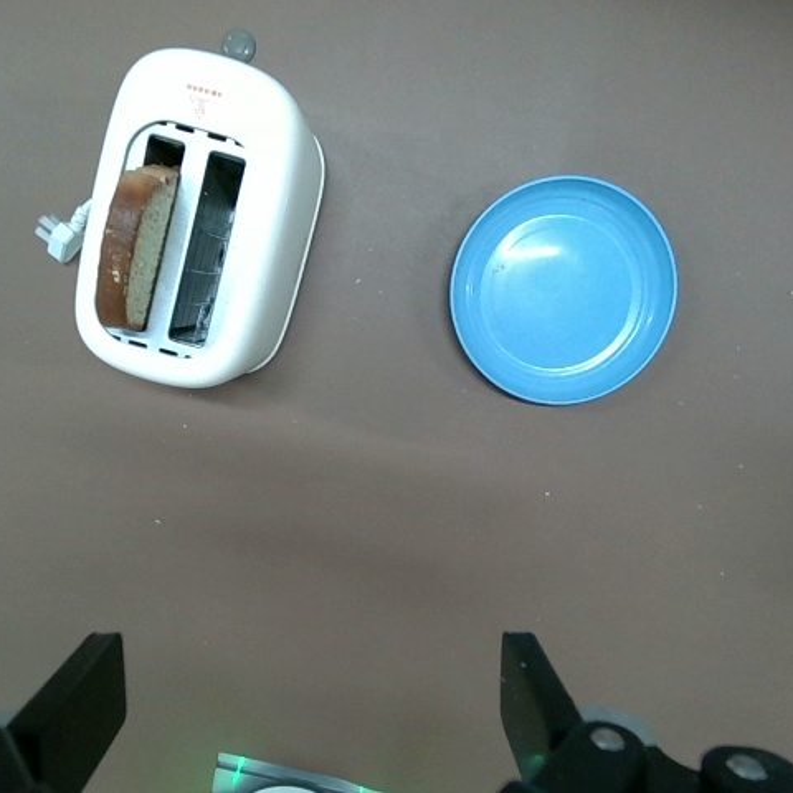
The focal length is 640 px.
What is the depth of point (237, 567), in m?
0.64
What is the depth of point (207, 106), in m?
0.41
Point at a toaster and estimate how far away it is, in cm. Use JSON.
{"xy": [270, 215], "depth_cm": 42.4}
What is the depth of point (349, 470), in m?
0.61
